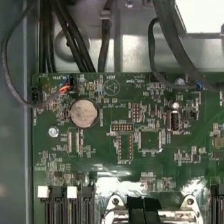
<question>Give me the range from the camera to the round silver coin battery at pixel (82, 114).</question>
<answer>200 mm</answer>
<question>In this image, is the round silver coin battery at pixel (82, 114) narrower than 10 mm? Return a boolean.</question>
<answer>false</answer>
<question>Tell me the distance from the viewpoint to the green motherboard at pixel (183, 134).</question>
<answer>205 mm</answer>
